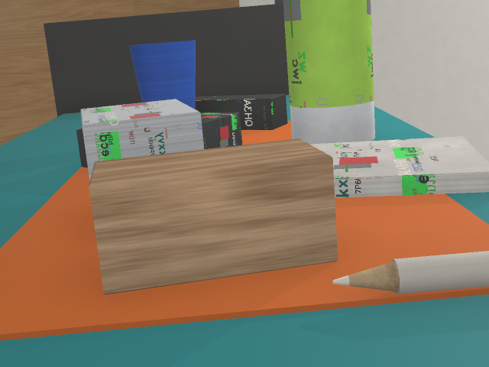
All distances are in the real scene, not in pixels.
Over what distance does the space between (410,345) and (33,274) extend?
21.0 cm

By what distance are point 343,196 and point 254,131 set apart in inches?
13.50

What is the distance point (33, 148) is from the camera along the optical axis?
812 mm

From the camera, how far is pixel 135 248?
31.4 cm

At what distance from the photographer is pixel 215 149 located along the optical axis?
0.368 m

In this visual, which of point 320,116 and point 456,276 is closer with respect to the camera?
point 456,276

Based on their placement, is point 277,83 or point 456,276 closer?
point 456,276

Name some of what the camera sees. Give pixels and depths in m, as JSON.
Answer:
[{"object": "block", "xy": [212, 213], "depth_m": 0.317}]

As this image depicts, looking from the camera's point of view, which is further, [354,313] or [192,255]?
[192,255]

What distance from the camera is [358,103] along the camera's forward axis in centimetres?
63.9

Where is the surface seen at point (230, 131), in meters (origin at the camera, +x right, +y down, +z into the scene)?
(-0.014, -0.054, 0.657)

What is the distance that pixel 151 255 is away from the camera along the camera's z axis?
31.6 cm

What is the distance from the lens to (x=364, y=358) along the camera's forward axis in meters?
0.243

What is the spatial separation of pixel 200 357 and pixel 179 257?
0.074 meters

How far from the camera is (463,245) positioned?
1.124 feet

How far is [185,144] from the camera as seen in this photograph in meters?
0.400

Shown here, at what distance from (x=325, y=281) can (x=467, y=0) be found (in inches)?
115.53

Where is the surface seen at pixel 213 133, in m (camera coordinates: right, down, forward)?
(-0.031, -0.049, 0.632)
